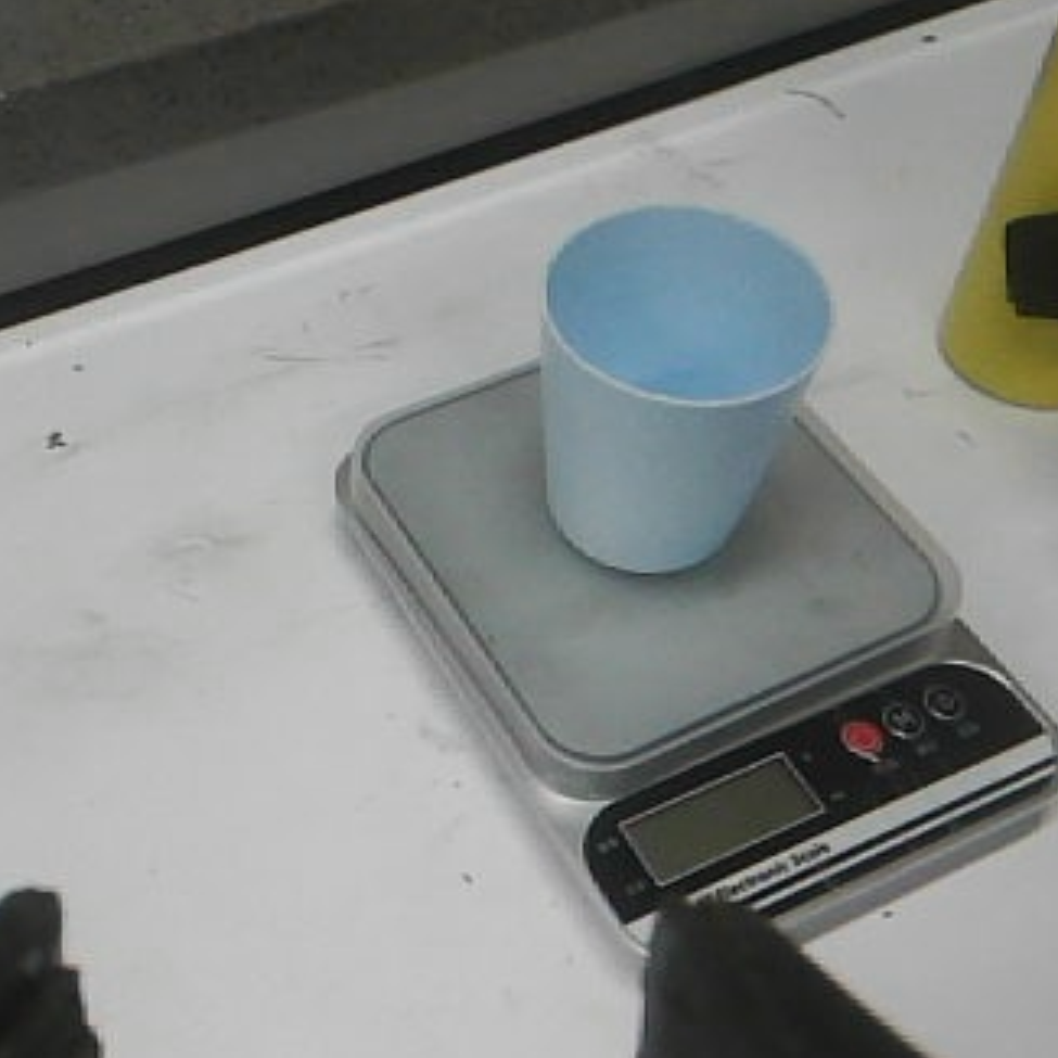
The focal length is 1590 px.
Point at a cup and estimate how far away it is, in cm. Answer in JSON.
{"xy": [688, 314], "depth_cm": 44.2}
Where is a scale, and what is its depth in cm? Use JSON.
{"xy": [776, 727], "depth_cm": 44.9}
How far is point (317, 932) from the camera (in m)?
0.434
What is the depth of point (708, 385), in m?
0.444
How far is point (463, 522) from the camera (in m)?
0.475
